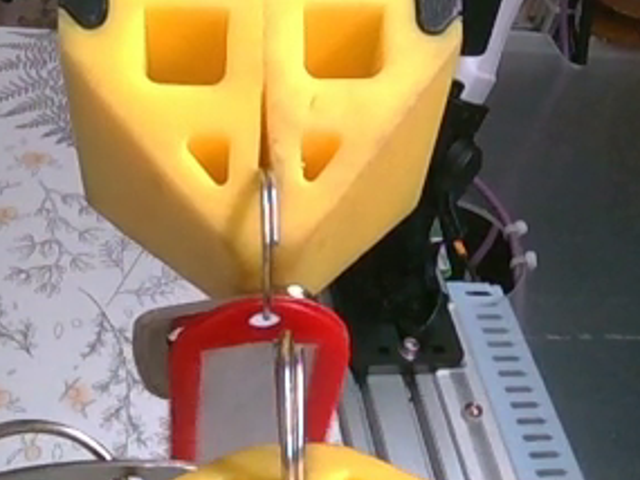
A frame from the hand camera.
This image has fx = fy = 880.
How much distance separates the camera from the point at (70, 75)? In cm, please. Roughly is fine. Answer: 10 centimeters
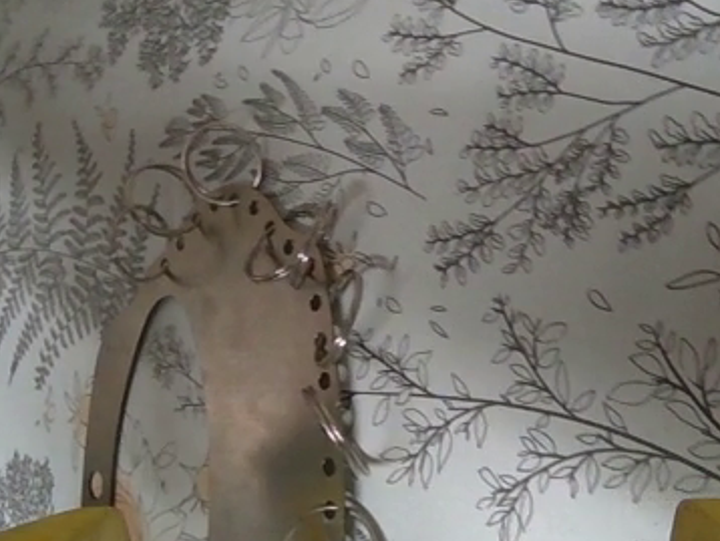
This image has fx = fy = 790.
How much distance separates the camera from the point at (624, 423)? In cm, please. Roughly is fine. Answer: 14 centimeters
